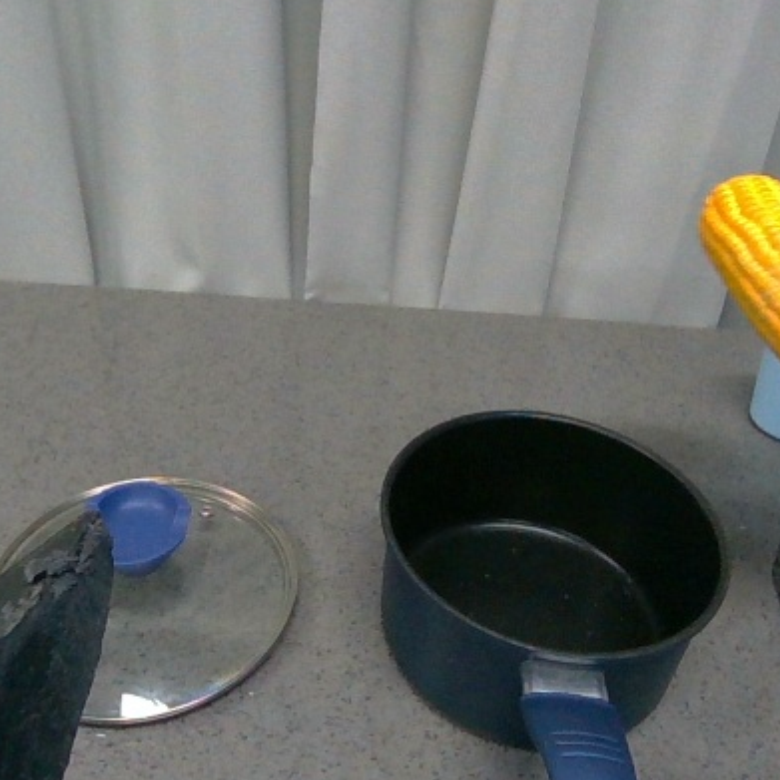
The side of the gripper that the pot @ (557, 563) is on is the right.
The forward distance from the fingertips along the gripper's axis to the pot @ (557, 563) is 11in.
